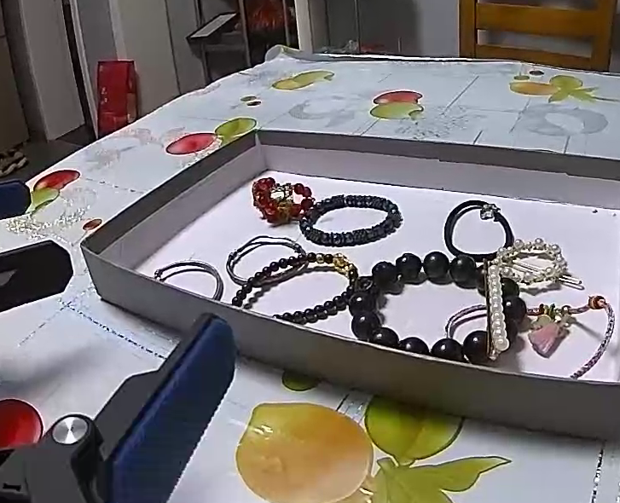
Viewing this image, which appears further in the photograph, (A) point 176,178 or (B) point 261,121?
(B) point 261,121

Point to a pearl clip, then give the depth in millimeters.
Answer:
(515, 276), 260 millimeters

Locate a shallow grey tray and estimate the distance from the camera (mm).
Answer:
[362,378], 217 mm

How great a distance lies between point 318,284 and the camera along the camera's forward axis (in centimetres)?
29.7

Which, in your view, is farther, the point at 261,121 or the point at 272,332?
the point at 261,121

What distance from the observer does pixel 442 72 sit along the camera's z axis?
2.062ft

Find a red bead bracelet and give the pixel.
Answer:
(280, 197)

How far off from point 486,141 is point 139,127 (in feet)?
1.322

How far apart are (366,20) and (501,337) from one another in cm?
149.2

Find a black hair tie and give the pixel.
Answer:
[475, 232]

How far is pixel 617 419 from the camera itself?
6.50 inches

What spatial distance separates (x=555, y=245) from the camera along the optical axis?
0.270 m

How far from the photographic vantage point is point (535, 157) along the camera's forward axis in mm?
317

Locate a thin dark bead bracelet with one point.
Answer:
(292, 284)

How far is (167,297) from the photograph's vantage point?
263mm

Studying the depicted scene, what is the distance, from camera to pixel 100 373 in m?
0.261

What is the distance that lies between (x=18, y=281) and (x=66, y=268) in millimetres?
20

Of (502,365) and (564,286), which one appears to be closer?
(502,365)

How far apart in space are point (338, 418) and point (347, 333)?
52mm

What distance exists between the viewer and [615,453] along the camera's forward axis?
170mm

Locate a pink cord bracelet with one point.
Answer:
(574, 331)

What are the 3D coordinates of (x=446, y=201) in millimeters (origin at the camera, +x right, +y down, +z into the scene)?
(93, -34, 350)

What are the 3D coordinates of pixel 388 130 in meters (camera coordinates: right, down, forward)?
(0.074, -0.116, 0.488)
